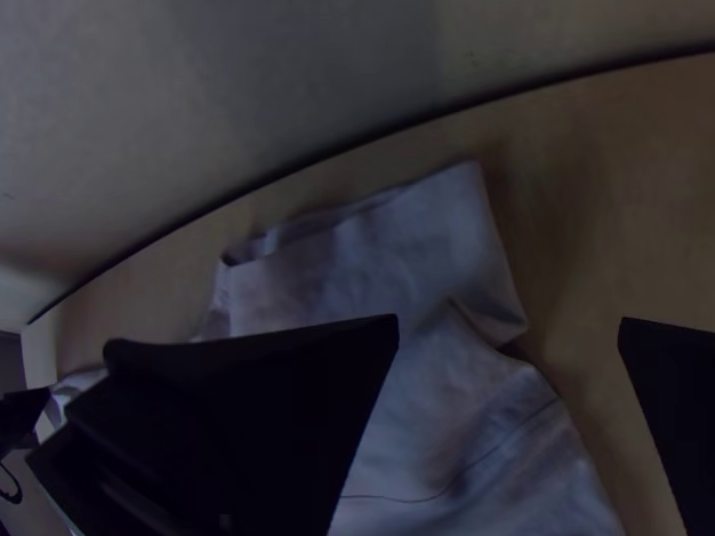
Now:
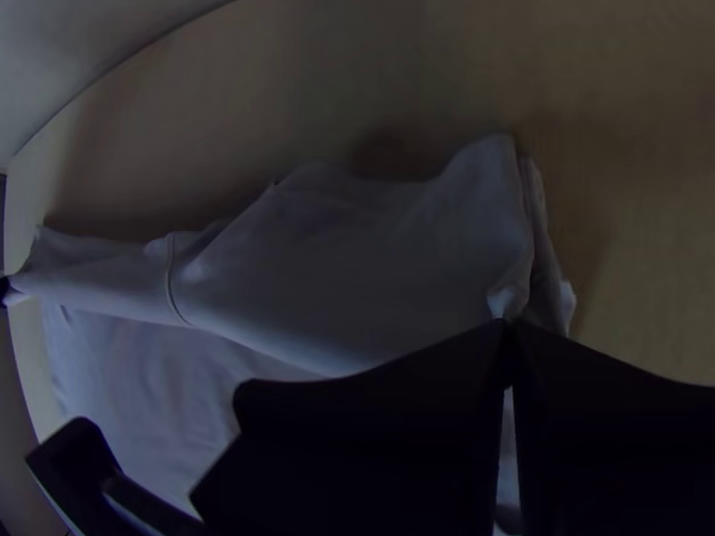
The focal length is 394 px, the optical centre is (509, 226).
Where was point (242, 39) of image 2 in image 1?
[200, 291]
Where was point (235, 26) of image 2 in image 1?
[188, 269]
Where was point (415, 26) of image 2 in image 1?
[415, 292]
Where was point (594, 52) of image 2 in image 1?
[686, 290]
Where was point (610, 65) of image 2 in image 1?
[710, 307]
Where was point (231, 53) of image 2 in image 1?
[192, 309]
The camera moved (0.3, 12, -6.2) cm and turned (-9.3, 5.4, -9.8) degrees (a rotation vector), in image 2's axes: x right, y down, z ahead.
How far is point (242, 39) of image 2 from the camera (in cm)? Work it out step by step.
In image 1: (200, 291)
Lens distortion: too large to triangulate
Depth ≈ 22.1 cm
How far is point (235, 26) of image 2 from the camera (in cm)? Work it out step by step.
In image 1: (188, 269)
Lens distortion: too large to triangulate
Depth ≈ 22.2 cm
